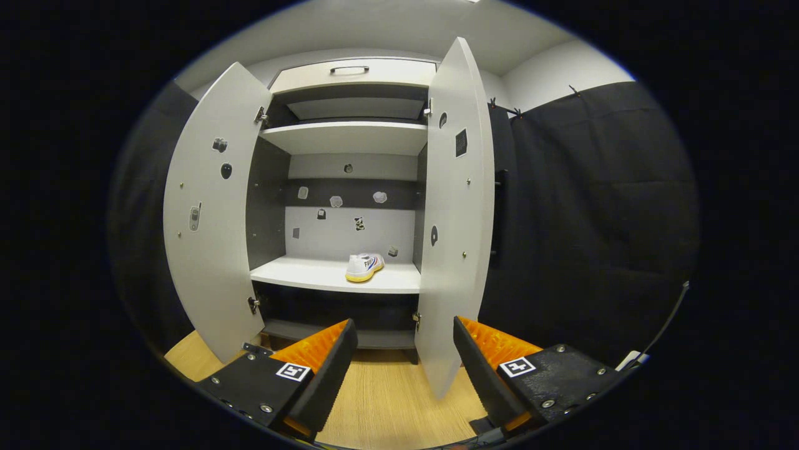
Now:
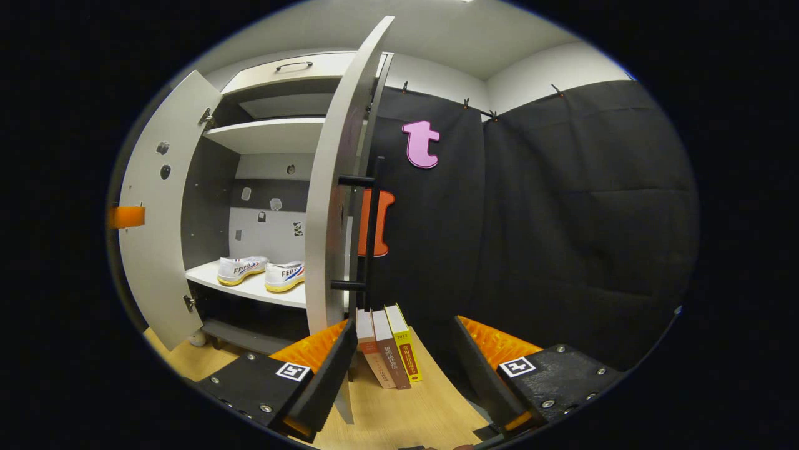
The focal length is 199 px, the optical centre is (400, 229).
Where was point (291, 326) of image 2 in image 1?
[360, 317]
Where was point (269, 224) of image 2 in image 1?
[330, 221]
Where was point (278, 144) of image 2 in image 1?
[336, 144]
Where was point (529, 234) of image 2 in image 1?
[559, 222]
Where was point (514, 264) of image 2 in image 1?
[547, 249]
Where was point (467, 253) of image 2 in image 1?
[506, 241]
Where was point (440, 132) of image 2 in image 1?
hidden
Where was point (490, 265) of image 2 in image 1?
[526, 251]
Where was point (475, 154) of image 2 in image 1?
[507, 150]
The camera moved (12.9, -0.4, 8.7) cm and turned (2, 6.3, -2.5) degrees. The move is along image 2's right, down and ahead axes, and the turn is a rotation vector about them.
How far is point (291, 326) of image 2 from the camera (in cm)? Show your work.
In image 1: (360, 317)
Lens distortion: too large to triangulate
Depth by eye ≈ 54.4 cm
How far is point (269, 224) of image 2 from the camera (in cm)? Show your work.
In image 1: (330, 221)
Lens distortion: too large to triangulate
Depth by eye ≈ 63.2 cm
